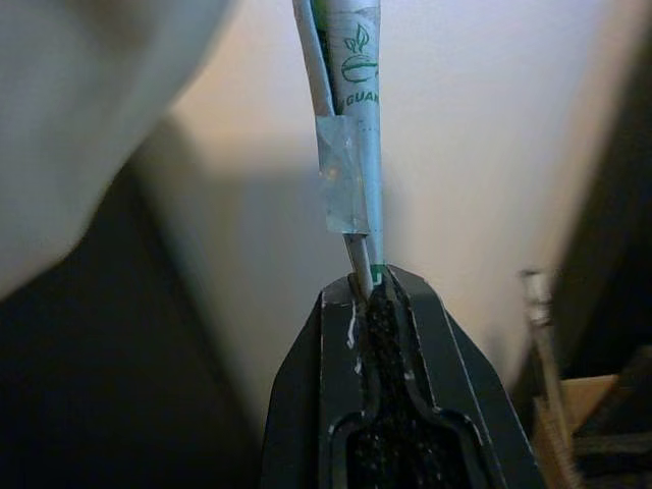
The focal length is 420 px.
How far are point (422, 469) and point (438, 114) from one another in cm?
31.7

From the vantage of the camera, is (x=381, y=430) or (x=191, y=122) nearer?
(x=381, y=430)

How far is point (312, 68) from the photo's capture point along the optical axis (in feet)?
0.27

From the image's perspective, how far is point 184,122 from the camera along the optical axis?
0.31m

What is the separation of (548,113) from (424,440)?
1.183 ft

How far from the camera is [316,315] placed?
0.08 meters

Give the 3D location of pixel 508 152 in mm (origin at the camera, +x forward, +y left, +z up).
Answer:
(369, -160, 81)

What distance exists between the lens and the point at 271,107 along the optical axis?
314 mm

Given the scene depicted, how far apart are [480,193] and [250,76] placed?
235 mm

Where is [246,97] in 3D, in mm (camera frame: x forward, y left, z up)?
(305, 61, 107)

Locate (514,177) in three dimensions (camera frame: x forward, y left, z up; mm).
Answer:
(388, -174, 62)

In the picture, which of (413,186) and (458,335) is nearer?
(458,335)

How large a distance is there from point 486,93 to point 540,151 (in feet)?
0.28

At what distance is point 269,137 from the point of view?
33.2 centimetres

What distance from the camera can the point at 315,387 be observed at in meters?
0.07

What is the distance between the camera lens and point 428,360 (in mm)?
67

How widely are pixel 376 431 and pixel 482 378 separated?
1.9 cm

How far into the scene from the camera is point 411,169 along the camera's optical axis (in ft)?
1.21

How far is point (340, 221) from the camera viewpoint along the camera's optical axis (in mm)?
81
